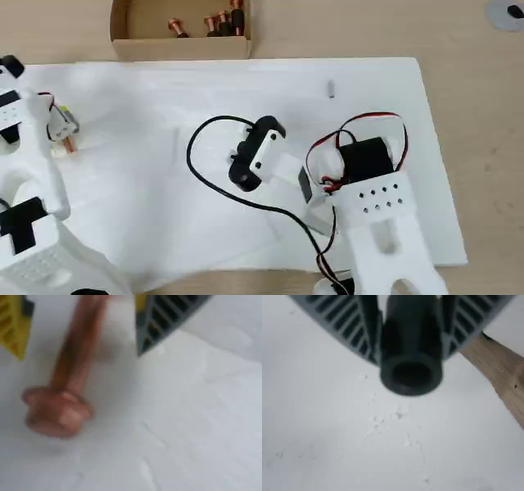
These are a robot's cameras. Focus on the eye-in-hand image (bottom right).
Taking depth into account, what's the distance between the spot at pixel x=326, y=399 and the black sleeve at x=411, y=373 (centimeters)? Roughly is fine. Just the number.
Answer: 17
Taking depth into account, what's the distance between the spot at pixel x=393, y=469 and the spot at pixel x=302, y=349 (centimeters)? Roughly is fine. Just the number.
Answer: 20
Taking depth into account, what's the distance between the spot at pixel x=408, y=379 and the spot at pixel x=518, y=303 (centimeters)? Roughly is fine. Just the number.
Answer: 17
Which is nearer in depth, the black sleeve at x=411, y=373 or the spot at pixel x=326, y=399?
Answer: black sleeve at x=411, y=373
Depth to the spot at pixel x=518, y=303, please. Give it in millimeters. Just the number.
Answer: 179
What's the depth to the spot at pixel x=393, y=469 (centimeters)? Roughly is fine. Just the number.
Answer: 27
